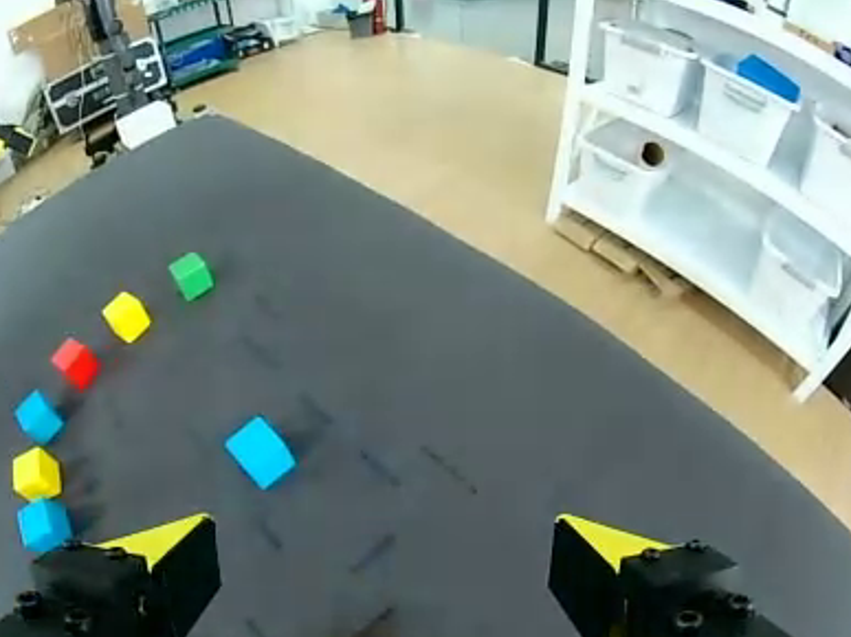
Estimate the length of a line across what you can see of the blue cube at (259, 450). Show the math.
Physical size ≈ 4.3 cm
Opposite edges: (238, 429), (285, 476)
Size in pixels = √((285 - 238)² + (476 - 429)²) = 66 px
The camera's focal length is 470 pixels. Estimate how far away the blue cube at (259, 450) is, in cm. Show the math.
Depth = focal length × physical size / size in pixels = 470 × 4.3 / 66 = 30.6 cm
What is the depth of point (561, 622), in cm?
23.1
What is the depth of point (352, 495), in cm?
29.1
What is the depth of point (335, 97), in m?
2.375
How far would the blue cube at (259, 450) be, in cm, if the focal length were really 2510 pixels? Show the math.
Depth = focal length × physical size / size in pixels = 2510 × 4.3 / 66 = 163.5 cm
